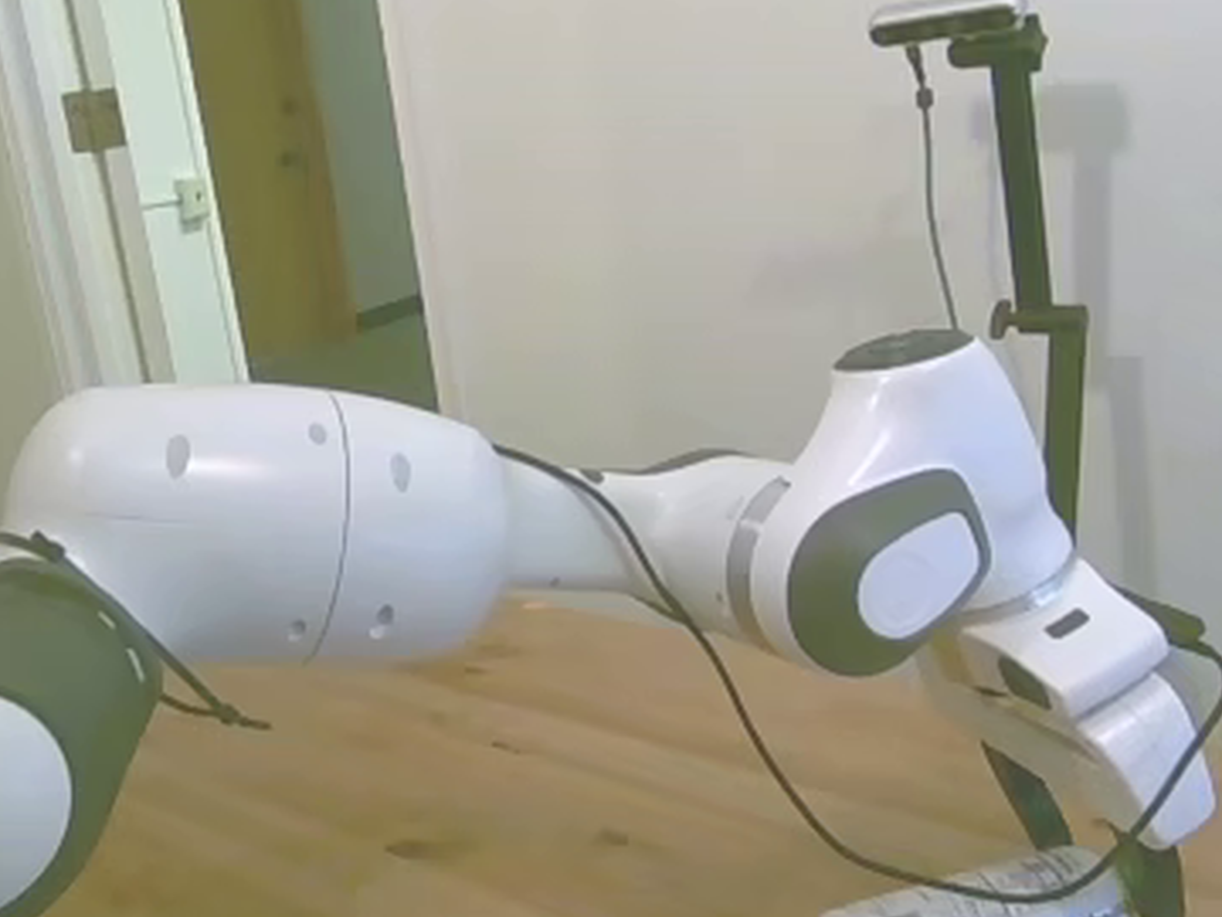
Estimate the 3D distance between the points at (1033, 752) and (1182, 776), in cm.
9.4
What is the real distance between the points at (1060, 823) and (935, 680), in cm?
10.7
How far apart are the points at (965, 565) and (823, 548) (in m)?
0.071
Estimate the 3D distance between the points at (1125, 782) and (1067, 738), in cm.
5.0
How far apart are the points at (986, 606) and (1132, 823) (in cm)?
12.0
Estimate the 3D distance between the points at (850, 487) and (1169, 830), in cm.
21.6
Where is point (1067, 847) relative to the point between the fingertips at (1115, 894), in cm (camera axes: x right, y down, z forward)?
-1.1, -1.4, 3.6
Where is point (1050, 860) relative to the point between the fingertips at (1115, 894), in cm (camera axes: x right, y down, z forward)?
-2.2, -0.7, 3.5
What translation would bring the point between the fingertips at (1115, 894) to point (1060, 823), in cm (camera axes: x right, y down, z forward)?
-1.7, -2.9, 3.3
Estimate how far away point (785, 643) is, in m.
0.608
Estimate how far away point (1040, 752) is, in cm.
69.2
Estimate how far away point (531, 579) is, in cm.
64.4
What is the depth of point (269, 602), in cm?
47.2
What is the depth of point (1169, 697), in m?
0.617
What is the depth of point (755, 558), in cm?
61.4
